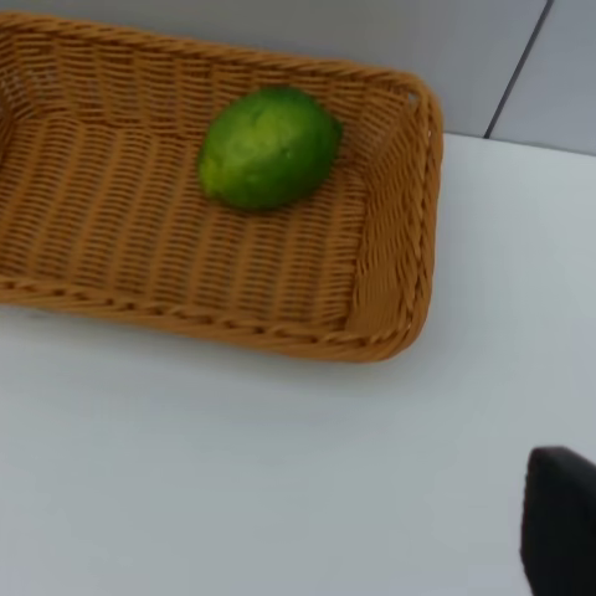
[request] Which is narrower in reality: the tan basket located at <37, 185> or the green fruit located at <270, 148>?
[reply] green fruit
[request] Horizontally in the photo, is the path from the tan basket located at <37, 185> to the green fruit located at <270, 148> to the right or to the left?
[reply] right
